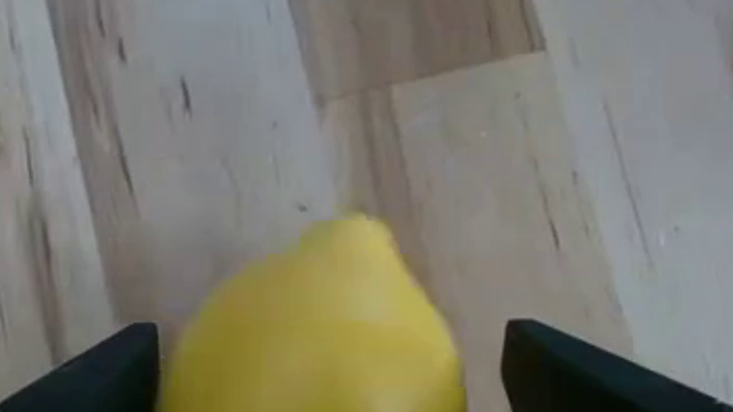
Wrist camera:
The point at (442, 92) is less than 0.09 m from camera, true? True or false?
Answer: False.
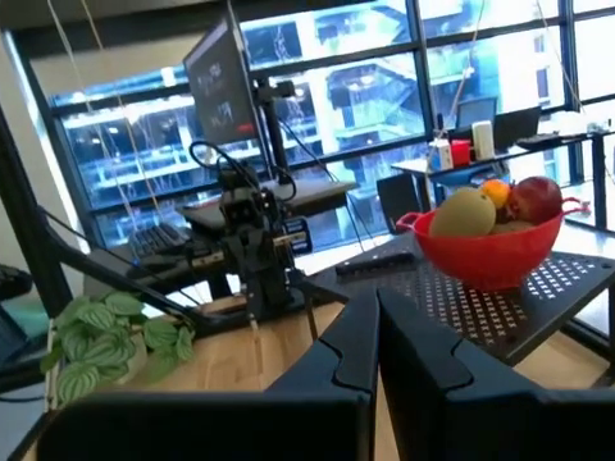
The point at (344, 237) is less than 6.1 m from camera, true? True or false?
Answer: True.
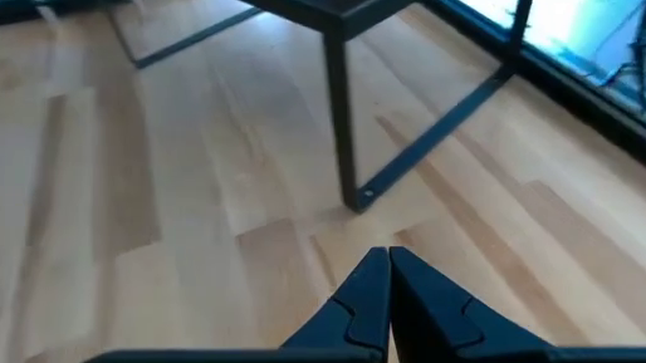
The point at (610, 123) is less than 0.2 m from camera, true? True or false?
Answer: False.
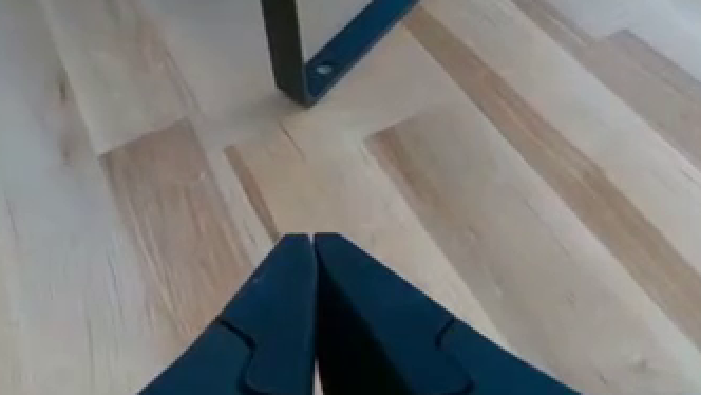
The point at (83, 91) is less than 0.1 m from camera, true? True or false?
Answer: False.
